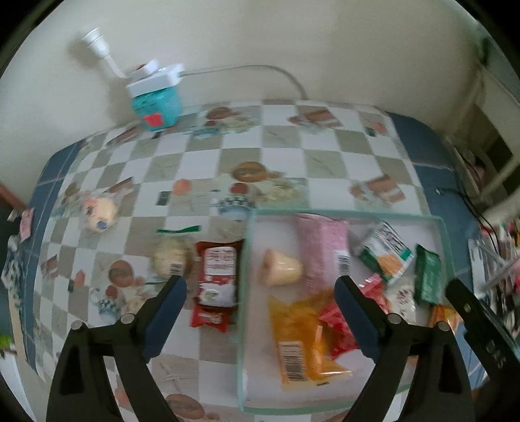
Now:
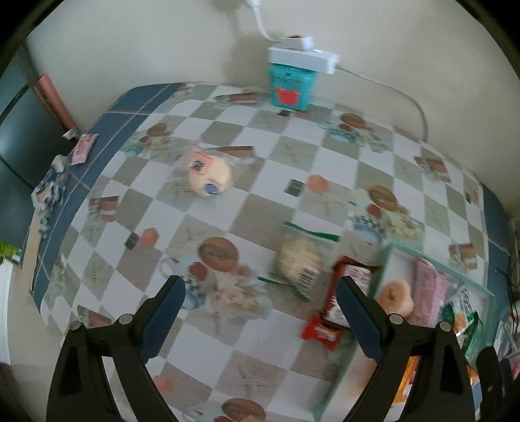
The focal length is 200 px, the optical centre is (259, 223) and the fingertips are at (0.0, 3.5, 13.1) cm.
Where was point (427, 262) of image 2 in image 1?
[310, 215]
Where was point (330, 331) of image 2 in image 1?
[211, 314]
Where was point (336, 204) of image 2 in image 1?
[199, 197]
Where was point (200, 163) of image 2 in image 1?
[90, 208]
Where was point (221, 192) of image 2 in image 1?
[114, 225]
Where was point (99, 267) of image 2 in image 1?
[59, 316]
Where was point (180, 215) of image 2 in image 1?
[93, 253]
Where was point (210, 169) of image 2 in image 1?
[97, 210]
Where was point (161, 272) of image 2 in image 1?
[91, 302]
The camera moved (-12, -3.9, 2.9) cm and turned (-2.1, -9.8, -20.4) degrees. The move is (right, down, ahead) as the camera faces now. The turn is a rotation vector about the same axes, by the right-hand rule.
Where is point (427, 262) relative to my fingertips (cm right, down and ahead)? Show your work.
Same point in image 1: (310, 215)
Lens distortion: too large to triangulate
Depth ≈ 18.2 cm
Right of the camera ≈ 21.4 cm
Down from the camera ≈ 5.0 cm
From the fingertips = (right, down, depth) - fingertips = (21.4, 5.0, 18.2) - (0.0, 3.5, 13.1) = (21.4, 1.5, 5.1) cm
Would closing now pinch that exact spot? no
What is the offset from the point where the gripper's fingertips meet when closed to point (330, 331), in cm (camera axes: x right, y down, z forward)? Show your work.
Same point in image 1: (211, 314)
Lens distortion: too large to triangulate
Depth ≈ 17.5 cm
Right of the camera ≈ 7.3 cm
Down from the camera ≈ 11.2 cm
From the fingertips = (right, down, depth) - fingertips = (7.3, 11.2, 17.5) - (0.0, 3.5, 13.1) = (7.3, 7.7, 4.4) cm
Would closing now pinch that exact spot? no
